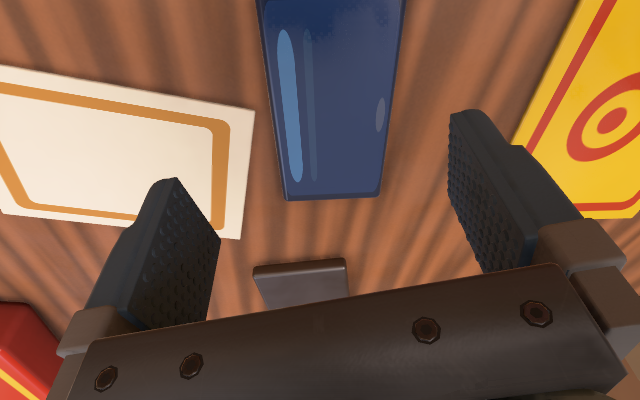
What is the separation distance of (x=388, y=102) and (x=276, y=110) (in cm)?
6.6

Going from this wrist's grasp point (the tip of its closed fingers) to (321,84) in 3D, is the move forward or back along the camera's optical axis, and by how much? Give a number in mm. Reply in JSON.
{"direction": "forward", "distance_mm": 64}

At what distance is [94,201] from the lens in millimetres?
262

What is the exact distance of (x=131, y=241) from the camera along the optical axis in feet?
0.340

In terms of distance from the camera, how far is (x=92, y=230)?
0.953ft

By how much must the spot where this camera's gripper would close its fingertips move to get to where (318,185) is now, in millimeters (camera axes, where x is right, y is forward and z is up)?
(-1, 120, 5)

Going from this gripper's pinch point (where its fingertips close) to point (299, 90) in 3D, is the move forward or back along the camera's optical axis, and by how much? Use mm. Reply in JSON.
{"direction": "forward", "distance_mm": 66}

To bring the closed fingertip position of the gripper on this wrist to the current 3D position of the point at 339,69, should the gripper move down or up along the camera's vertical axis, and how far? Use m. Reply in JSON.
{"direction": "up", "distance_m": 0.066}

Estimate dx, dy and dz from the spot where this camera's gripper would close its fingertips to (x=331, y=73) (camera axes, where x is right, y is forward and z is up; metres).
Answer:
(0.007, 0.060, 0.064)

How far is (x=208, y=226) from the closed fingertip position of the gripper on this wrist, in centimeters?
4.8

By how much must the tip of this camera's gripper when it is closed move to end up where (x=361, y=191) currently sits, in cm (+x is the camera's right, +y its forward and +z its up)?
(3.1, 12.6, 0.1)

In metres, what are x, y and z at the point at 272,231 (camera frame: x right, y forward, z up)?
(-0.041, 0.301, -0.027)

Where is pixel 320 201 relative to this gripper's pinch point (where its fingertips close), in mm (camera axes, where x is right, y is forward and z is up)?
(1, 145, -7)

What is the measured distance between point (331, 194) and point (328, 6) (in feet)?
0.418

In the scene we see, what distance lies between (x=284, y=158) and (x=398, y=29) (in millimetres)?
103

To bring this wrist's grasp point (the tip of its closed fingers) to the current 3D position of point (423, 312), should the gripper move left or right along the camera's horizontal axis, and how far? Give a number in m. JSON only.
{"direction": "right", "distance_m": 0.019}

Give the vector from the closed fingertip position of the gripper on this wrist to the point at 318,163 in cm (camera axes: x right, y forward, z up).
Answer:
(-0.1, 10.5, 1.9)

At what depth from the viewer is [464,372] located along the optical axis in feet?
0.176

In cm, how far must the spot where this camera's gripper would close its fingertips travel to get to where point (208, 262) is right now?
5.2

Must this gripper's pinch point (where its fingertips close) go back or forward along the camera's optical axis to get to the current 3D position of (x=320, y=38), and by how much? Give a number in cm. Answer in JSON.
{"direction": "forward", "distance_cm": 4.6}
